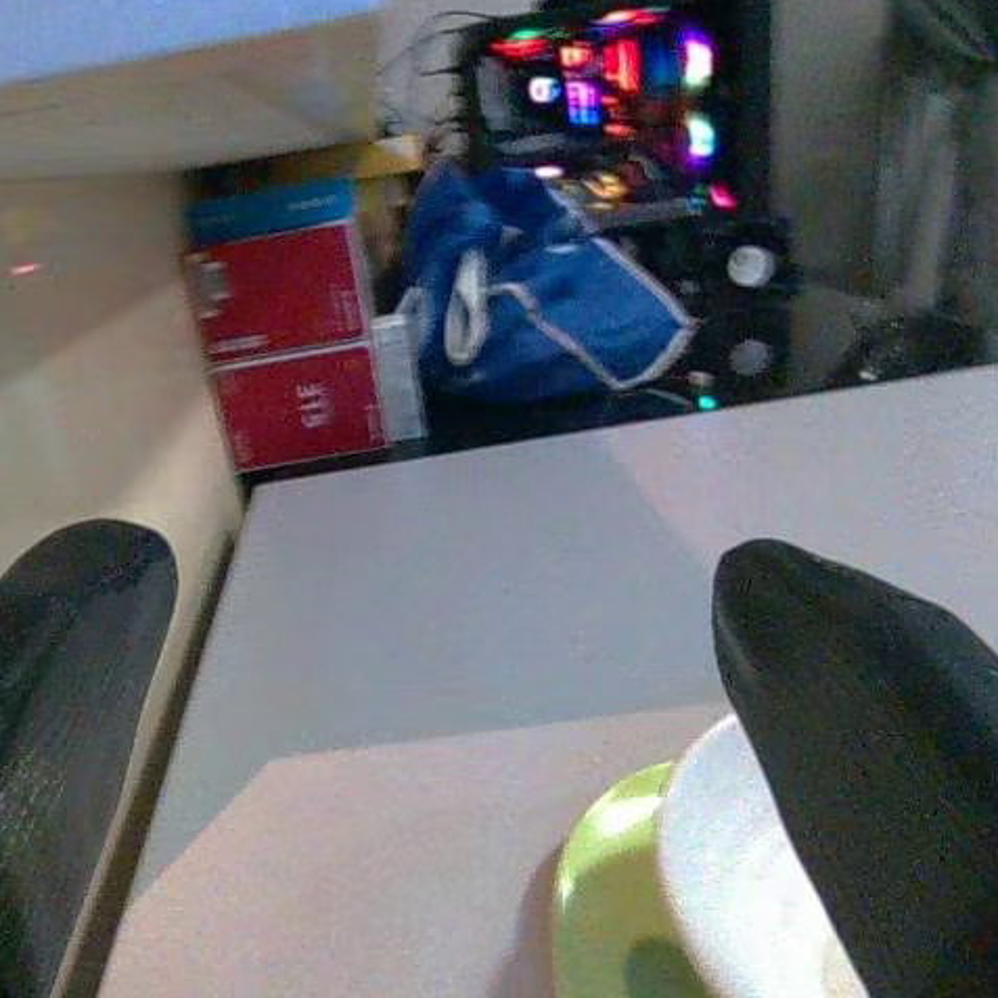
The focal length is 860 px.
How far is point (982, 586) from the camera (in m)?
0.413
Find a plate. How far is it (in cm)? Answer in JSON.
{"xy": [616, 946], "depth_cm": 25.7}
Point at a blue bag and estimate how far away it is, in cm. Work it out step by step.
Pixel: (532, 308)
Edge pixels: (407, 276), (673, 300)
Span in the image = sqrt((673 - 407)**2 + (300 - 276)**2) = 267 px
Actual span ~ 25.7 cm
Distance from the camera = focal length * actual span / span in the image = 860 * 25.7 / 267 = 82.8 cm
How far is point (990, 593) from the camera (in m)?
0.406
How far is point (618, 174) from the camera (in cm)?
116.9
